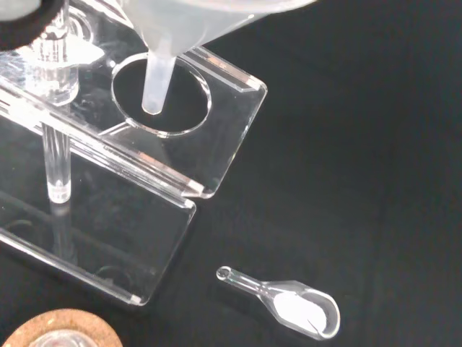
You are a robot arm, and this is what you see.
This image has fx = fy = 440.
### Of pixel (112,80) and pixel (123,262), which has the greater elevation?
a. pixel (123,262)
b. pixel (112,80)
b.

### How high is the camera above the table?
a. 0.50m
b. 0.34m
b.

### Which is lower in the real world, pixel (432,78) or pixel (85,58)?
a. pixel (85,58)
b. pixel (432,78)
b.

